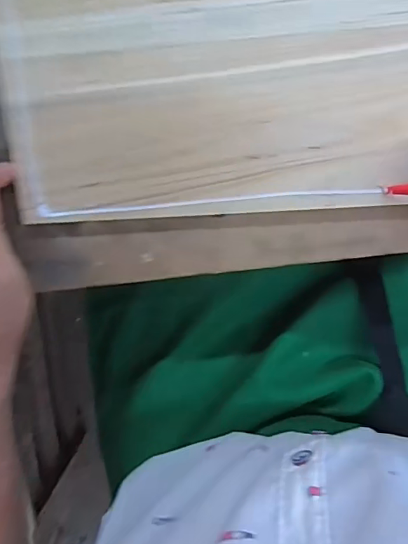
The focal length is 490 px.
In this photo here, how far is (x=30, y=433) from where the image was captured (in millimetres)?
866

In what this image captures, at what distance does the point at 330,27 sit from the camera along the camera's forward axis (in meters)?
0.307

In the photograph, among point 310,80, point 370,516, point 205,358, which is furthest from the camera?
point 205,358

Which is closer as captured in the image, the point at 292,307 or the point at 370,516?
the point at 370,516

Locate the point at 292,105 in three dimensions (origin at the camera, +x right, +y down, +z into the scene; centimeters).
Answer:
(6.0, -11.0, 31.2)

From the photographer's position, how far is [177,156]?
327 mm

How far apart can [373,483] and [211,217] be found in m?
0.191

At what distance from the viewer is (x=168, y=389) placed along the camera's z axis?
0.420 m

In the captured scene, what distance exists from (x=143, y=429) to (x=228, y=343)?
9.6 cm

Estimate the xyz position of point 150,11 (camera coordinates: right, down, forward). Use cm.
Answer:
(-3.1, -16.6, 31.4)

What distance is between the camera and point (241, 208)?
33.3cm

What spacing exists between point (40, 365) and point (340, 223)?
70.2 centimetres

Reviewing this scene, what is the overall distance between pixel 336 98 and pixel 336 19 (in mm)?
52

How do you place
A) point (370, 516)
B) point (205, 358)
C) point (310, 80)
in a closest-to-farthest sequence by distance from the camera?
point (370, 516), point (310, 80), point (205, 358)

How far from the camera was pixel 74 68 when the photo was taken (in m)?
0.320

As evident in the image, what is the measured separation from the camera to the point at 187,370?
42.4 centimetres

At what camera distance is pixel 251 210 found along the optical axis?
333mm

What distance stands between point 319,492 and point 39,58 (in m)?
0.299

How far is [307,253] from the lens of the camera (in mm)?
337

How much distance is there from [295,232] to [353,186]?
2.02 inches

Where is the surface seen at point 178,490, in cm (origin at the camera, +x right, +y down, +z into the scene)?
(-1.1, 12.9, 30.5)

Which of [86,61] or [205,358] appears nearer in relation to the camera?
[86,61]

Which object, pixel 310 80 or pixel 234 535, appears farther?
pixel 310 80
